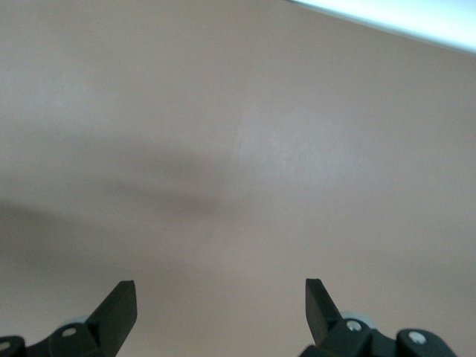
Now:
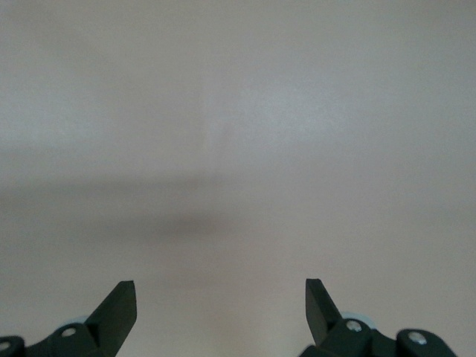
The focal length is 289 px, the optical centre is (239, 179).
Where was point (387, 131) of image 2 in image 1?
[420, 245]
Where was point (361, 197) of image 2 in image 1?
[374, 309]
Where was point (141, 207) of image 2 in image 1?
[126, 260]
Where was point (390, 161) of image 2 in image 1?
[415, 278]
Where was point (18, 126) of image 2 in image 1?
[8, 133]
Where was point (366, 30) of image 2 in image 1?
[425, 134]
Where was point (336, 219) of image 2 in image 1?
hidden
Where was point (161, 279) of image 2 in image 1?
[127, 345]
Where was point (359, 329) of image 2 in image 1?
on the gripper
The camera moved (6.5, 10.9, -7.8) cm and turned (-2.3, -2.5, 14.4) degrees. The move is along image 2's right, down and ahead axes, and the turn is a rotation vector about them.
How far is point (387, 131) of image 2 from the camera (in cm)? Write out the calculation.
In image 1: (420, 245)
Lens distortion: small
Corrected for the turn = (420, 245) rotated by (2.3, 2.5, -14.4) degrees = (447, 185)
Parallax in x = 447 - 387 = 60 px
Pixels from centre = 447 - 239 = 208 px
Depth = (focal length * move right - pixels from centre * move ahead) / parallax = (289 * 6.5 - 208 * (-7.8)) / 60 = (1878.5 - (-1622.4)) / 60 = 3500.9 / 60 = 58.3 cm
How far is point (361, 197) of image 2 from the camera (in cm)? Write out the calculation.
In image 1: (374, 309)
Lens distortion: small
Corrected for the turn = (374, 309) rotated by (2.3, 2.5, -14.4) degrees = (415, 259)
Parallax in y = 259 - 197 = 62 px
Pixels from centre = 259 - 179 = 80 px
Depth = (focal length * move down - pixels from centre * move ahead) / parallax = (289 * 10.9 - 80 * (-7.8)) / 62 = (3150.1 - (-624)) / 62 = 3774.1 / 62 = 60.9 cm
